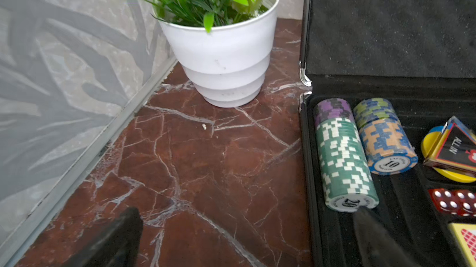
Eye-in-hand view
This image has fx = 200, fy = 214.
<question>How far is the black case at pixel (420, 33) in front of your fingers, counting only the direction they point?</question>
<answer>I'd say 158mm.</answer>
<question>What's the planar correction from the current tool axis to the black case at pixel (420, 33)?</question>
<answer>To line the gripper up with the black case at pixel (420, 33) in its own frame, it should move 176mm right and 60mm up.</answer>
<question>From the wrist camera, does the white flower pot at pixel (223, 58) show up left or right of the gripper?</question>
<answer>Left for the white flower pot at pixel (223, 58).</answer>
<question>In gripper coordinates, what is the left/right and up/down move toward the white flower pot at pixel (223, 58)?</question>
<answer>It's 32mm left and 44mm up in the gripper's frame.</answer>
